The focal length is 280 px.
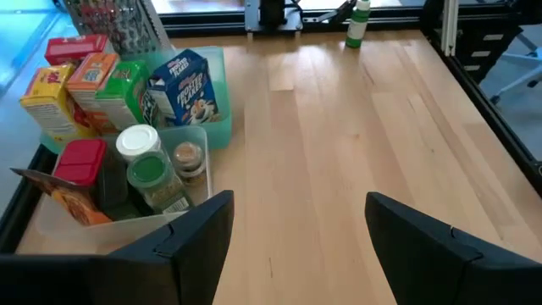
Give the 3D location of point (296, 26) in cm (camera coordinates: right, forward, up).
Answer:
(5.1, 60.3, 28.4)

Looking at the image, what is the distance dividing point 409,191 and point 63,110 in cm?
47.0

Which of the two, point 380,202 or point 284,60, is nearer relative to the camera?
point 380,202

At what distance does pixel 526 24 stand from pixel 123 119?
35.35 inches

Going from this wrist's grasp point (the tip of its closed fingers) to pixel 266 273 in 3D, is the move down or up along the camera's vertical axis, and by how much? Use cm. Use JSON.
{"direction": "down", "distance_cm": 12.2}

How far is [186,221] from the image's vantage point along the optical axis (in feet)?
0.250

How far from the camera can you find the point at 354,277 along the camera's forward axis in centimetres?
32.6

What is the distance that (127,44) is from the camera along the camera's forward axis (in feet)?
1.518

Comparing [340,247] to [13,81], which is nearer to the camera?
[340,247]

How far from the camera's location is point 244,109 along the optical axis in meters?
0.486

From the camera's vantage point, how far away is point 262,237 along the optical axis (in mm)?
353

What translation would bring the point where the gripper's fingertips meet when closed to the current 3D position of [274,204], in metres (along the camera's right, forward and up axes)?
(-0.008, 0.270, -0.049)

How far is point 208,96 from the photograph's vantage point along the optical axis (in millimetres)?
412

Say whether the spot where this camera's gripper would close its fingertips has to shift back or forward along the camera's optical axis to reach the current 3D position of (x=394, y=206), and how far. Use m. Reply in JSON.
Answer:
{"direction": "back", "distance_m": 0.021}

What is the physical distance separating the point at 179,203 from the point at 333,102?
0.321m

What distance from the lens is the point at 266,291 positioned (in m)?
0.316

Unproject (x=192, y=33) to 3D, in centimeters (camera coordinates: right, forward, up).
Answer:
(-18.2, 61.3, 27.4)

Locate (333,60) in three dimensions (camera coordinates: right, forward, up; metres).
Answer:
(0.125, 0.572, 0.198)

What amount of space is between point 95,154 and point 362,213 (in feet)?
1.133

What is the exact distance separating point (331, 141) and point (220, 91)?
19.4cm

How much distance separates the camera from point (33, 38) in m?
2.066

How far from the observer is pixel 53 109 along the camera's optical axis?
1.074ft

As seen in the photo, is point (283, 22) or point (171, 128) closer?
point (171, 128)

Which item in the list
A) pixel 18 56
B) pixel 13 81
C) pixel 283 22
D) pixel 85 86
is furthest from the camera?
pixel 18 56

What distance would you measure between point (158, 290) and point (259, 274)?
0.977 ft

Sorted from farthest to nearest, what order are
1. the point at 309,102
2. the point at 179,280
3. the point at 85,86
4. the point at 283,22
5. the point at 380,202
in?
the point at 283,22 → the point at 309,102 → the point at 85,86 → the point at 380,202 → the point at 179,280

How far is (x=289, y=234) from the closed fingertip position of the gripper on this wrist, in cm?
26.0
